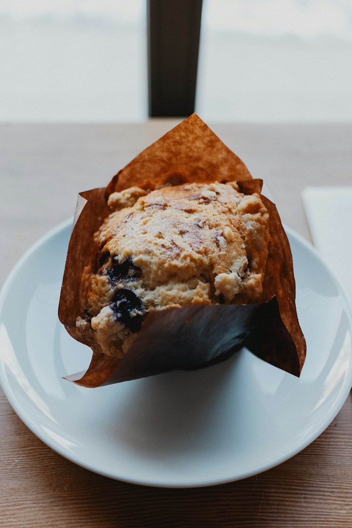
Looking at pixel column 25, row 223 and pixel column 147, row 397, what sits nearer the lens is pixel column 147, row 397.
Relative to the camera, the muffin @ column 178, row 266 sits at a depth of 281 millimetres.
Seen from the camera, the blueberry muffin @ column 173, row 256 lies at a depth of 284 millimetres.
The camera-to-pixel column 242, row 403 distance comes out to 293 millimetres.
